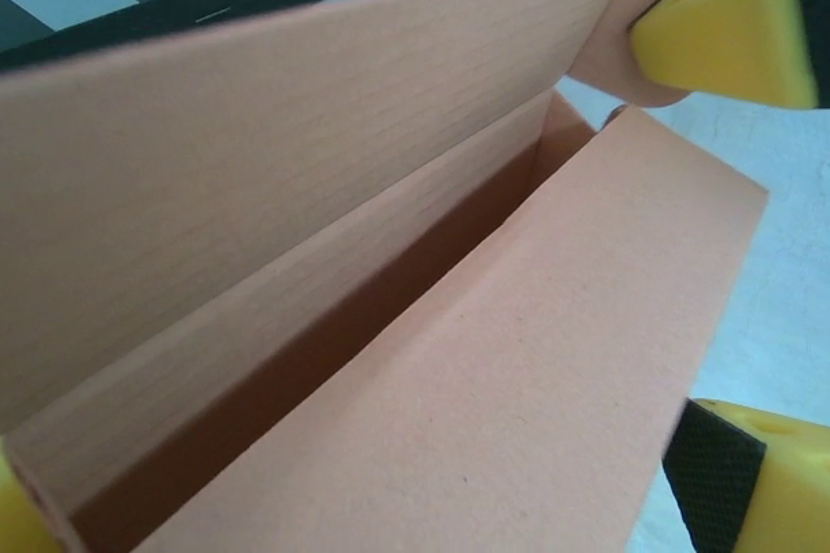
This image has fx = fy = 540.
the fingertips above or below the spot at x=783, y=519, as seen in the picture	Above.
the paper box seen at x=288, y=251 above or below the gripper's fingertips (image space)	Above.
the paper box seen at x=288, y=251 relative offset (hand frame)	1.8 cm to the left / 3.1 cm up / 0.7 cm forward.
